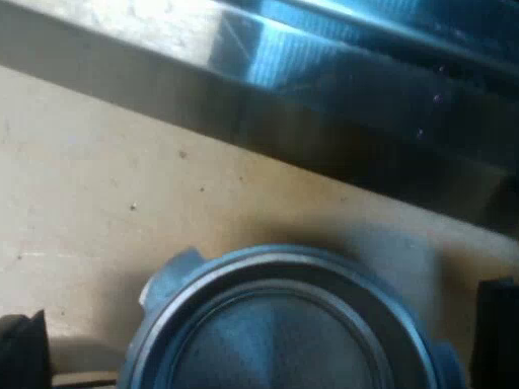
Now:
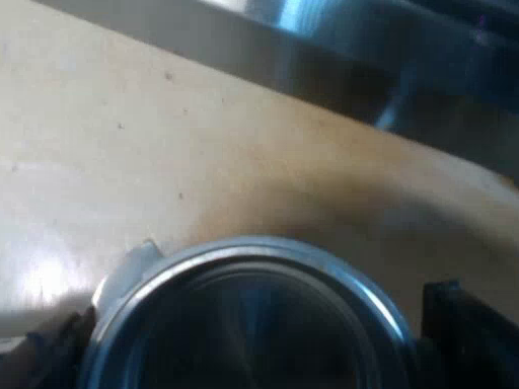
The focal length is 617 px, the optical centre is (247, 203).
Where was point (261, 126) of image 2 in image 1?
[281, 202]
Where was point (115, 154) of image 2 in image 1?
[127, 237]
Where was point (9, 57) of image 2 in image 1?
[13, 138]
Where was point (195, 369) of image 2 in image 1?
out of view
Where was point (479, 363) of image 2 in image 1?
on the gripper
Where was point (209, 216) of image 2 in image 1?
hidden
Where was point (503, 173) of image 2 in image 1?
out of view
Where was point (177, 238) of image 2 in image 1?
hidden
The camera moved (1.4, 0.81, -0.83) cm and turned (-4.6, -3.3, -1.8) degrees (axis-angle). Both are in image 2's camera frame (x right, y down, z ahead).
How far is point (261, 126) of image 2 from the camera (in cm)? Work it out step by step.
Match in image 1: (281, 202)
Lens distortion: small
Corrected for the turn = (281, 202) rotated by (4.6, 3.3, 1.8) degrees = (318, 154)
Shift in x = 318 − 261 = 57 px
Pixels from centre = 318 − 247 = 71 px
Depth = (focal length × move right − pixels from centre × move ahead) / shift = (617 × 1.4 − 71 × (-0.83)) / 57 = (863.8 − (-58.93)) / 57 = 922.73 / 57 = 16.2 cm
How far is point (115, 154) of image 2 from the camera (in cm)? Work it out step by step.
Match in image 1: (127, 237)
Lens distortion: small
Corrected for the turn = (127, 237) rotated by (4.6, 3.3, 1.8) degrees = (163, 184)
Shift in x = 163 − 115 = 48 px
Pixels from centre = 163 − 247 = -84 px
Depth = (focal length × move right − pixels from centre × move ahead) / shift = (617 × 1.4 − (-84) × (-0.83)) / 48 = (863.8 − 69.72) / 48 = 794.08 / 48 = 16.5 cm
